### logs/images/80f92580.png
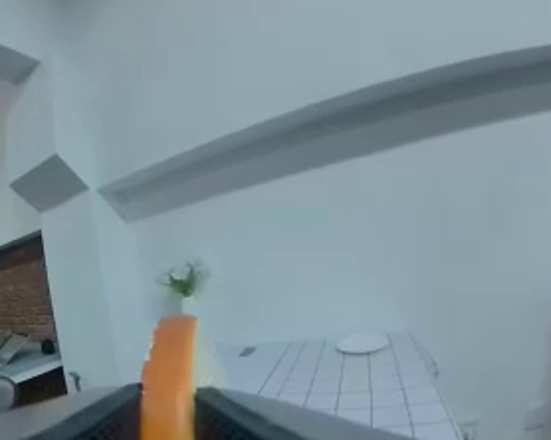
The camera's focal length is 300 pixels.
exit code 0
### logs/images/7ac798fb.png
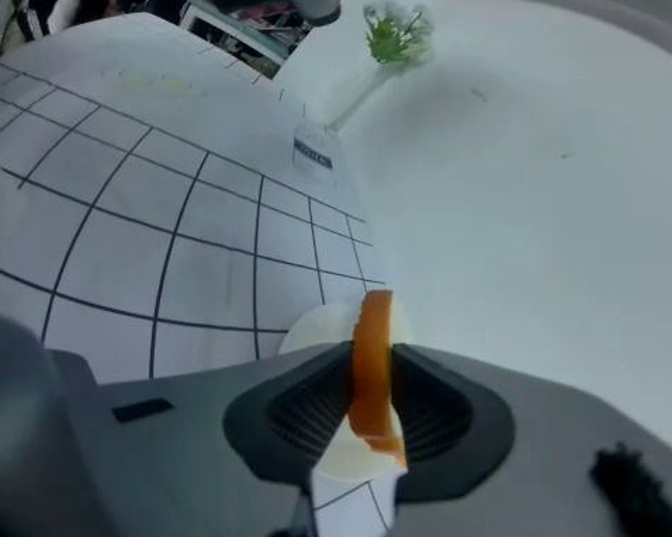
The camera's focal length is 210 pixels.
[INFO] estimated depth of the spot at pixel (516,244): 16.9cm
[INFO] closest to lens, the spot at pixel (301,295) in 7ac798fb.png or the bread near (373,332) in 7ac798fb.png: the bread near (373,332) in 7ac798fb.png
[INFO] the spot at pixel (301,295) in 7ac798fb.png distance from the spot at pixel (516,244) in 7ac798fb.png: 22.6cm
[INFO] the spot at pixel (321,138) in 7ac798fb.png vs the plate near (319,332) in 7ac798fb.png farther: the spot at pixel (321,138) in 7ac798fb.png
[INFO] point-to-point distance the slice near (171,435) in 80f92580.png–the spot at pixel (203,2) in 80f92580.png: 117.7cm
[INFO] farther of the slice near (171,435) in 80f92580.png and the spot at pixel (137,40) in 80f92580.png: the spot at pixel (137,40) in 80f92580.png
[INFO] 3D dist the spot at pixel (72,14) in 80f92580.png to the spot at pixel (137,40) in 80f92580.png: 53.3cm
